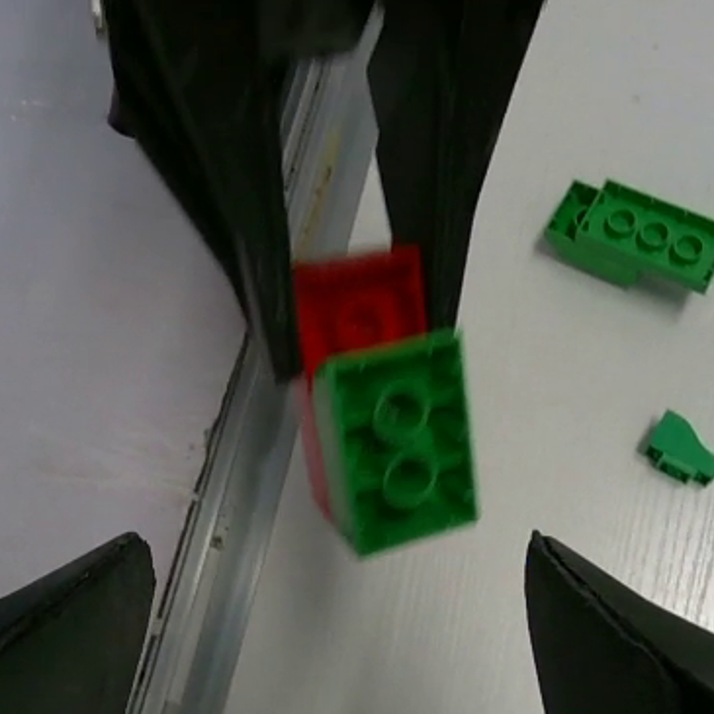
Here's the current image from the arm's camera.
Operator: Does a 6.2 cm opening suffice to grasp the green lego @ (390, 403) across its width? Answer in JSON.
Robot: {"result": true}
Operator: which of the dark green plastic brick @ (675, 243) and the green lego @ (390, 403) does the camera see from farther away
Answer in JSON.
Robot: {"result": "dark green plastic brick"}
